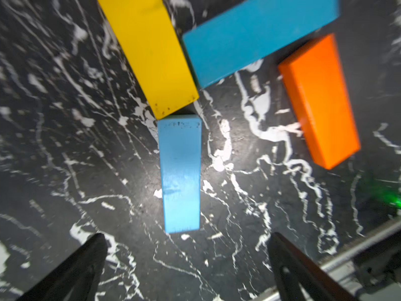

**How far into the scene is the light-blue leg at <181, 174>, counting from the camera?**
12.1 cm

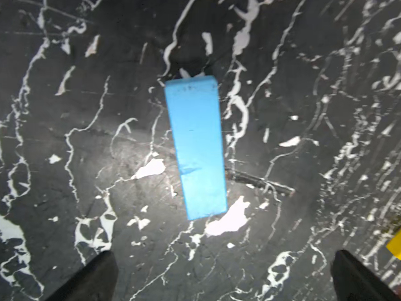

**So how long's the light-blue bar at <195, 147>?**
8.9 cm

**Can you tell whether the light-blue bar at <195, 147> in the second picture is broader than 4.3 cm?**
no

